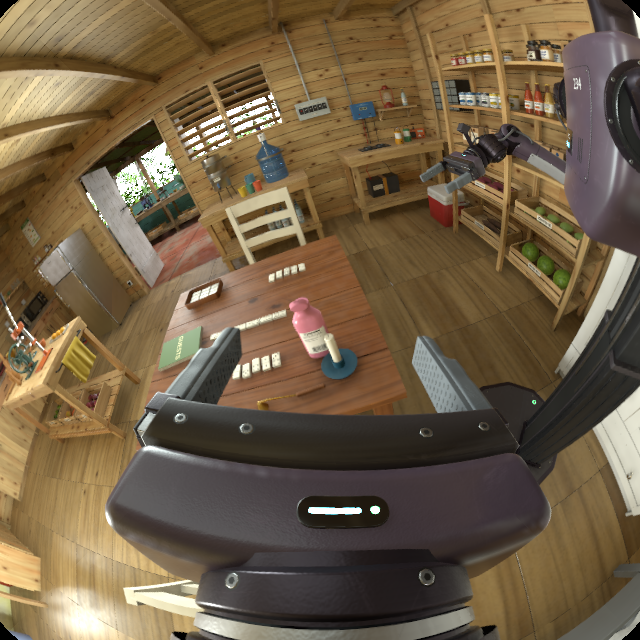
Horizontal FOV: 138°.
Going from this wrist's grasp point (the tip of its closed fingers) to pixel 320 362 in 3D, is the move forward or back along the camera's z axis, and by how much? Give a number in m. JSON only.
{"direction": "forward", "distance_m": 0.575}

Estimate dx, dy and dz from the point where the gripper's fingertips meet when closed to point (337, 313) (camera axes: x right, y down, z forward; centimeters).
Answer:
(5.1, -3.7, 69.2)

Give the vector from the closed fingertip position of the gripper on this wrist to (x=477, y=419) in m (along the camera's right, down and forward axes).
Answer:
(0.045, 0.015, -0.093)

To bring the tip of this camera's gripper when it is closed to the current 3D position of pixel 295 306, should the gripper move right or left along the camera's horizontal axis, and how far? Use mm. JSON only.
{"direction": "left", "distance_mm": 59}

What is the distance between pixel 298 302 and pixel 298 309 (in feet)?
0.086

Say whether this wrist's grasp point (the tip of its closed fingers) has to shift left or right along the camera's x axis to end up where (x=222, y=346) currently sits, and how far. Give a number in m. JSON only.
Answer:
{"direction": "left", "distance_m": 0.058}

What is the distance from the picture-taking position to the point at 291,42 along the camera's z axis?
1619 millimetres

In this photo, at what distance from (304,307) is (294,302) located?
0.031 m

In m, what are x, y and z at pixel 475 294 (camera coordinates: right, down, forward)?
(1.113, -0.183, 1.671)

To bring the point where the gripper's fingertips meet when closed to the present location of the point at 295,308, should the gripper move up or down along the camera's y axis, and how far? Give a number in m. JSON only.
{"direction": "up", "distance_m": 0.042}

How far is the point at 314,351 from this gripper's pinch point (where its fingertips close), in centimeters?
56.8

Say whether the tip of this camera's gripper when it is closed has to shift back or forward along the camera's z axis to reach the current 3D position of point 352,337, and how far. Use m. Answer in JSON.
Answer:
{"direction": "forward", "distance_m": 0.605}

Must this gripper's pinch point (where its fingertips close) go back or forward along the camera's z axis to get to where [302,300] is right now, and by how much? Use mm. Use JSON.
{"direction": "forward", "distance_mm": 418}

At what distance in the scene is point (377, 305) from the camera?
1.879 meters

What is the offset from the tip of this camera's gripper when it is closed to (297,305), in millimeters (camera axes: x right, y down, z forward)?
(-55, -48, 416)

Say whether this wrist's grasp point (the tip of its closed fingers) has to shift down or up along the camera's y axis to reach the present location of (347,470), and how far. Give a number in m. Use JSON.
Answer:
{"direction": "down", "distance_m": 0.021}

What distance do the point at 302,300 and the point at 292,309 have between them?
31 millimetres

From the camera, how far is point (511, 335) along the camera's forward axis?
4.457ft

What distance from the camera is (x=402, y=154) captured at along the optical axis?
222.4 cm

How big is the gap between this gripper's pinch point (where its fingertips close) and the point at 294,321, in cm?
49.9
